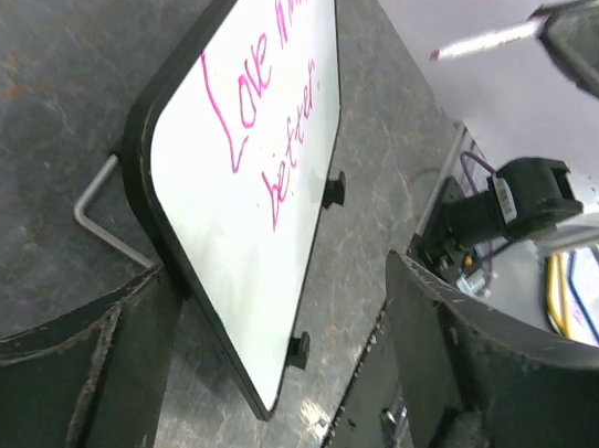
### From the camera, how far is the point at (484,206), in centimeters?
52.0 centimeters

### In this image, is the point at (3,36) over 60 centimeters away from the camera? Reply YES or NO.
NO

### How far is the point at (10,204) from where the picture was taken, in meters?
0.209 meters

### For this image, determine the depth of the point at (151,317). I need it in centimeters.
11.6 centimeters

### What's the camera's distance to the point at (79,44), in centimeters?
26.7 centimeters

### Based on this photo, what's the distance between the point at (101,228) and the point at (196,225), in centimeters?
13.4 centimeters

